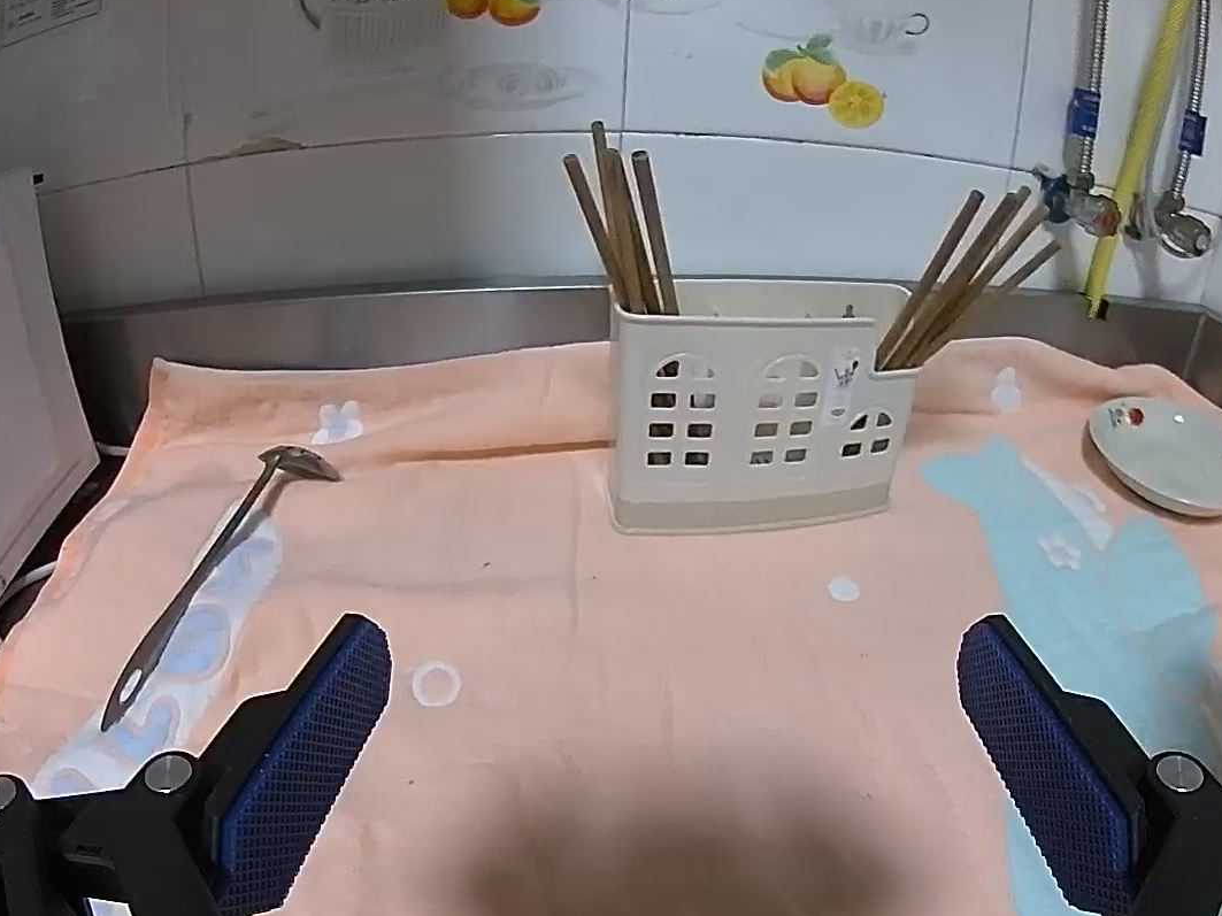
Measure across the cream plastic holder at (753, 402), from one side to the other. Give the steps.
Physical span ≈ 15.6 cm
Edges: (764, 281), (764, 528)
Apparent span = 528 - 281 = 247 px
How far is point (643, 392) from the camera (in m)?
0.393
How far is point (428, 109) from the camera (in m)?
0.435
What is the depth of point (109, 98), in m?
0.364
